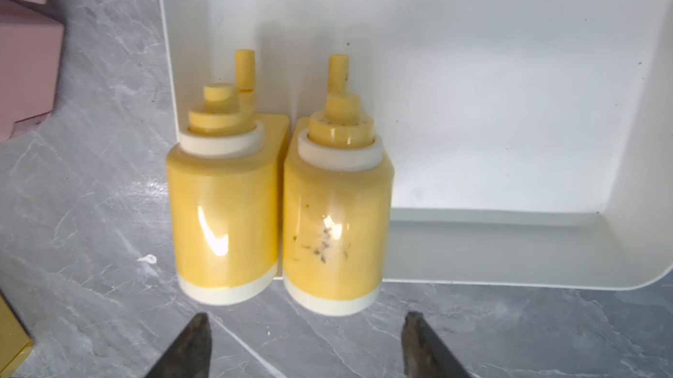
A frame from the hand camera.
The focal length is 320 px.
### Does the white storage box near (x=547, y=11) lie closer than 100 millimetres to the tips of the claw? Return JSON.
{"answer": false}

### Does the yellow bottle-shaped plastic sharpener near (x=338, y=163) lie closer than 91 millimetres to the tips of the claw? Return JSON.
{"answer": true}

